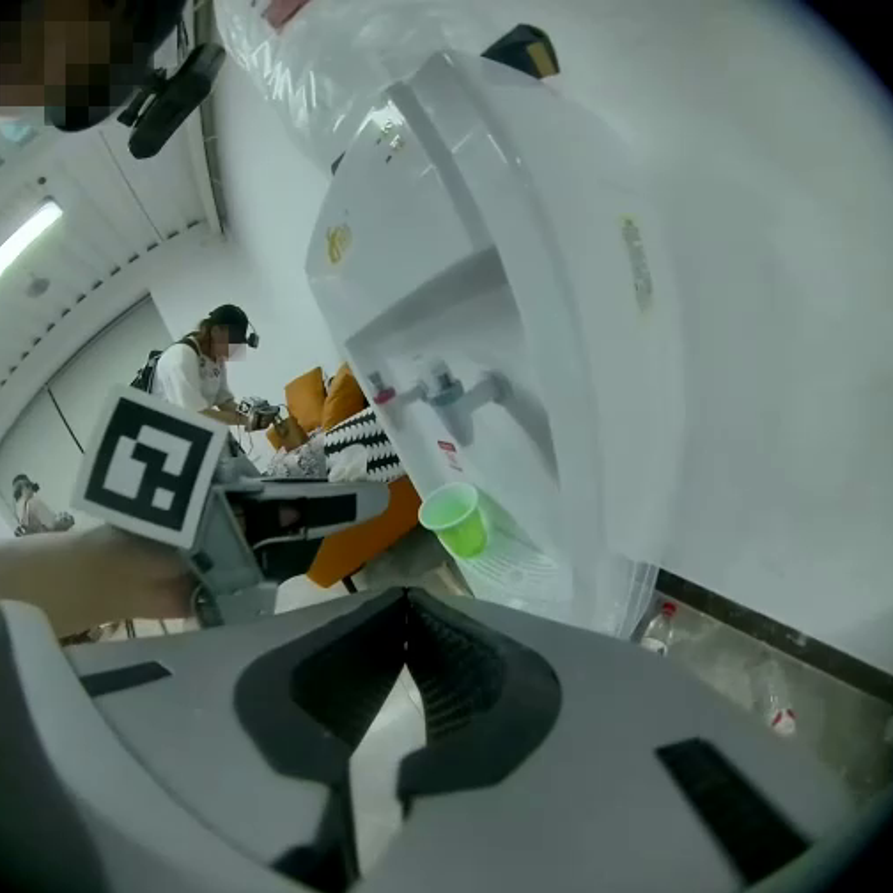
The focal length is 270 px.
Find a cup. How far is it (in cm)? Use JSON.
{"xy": [456, 523], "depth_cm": 29.2}
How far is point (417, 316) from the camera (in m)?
0.21
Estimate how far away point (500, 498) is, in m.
0.28
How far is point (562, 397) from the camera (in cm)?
12.6
